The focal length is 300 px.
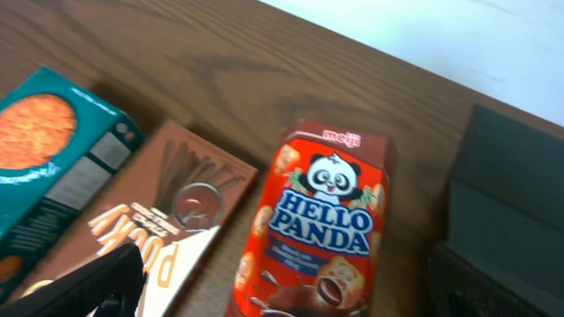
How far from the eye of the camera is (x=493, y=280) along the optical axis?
68mm

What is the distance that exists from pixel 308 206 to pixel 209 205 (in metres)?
0.07

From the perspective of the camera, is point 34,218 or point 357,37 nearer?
point 34,218

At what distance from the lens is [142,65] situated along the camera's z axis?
0.888 ft

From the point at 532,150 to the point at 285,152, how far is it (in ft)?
0.67

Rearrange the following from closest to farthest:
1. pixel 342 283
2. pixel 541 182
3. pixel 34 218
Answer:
pixel 342 283 < pixel 34 218 < pixel 541 182

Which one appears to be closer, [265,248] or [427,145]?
[265,248]

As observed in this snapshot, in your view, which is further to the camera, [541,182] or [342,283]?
[541,182]

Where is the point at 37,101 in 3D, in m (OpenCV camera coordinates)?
(-0.169, -0.039, 0.203)

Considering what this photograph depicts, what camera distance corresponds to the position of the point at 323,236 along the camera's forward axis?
169 mm

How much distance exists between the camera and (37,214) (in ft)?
0.59

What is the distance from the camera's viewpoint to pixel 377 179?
0.602 ft

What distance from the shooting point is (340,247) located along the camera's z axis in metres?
0.17

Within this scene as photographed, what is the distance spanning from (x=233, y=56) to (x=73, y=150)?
0.503ft

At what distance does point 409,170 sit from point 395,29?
13.6 cm

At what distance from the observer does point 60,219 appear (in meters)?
0.20

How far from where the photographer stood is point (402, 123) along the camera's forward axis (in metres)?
0.25

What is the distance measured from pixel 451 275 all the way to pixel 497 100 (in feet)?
0.79

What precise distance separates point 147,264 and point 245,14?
24.6cm

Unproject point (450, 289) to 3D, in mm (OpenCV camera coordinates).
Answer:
(48, 37, 84)

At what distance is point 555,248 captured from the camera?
195mm

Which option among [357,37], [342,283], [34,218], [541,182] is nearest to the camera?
[342,283]

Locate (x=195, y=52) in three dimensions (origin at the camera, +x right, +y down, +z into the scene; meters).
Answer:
(-0.081, -0.099, 0.277)
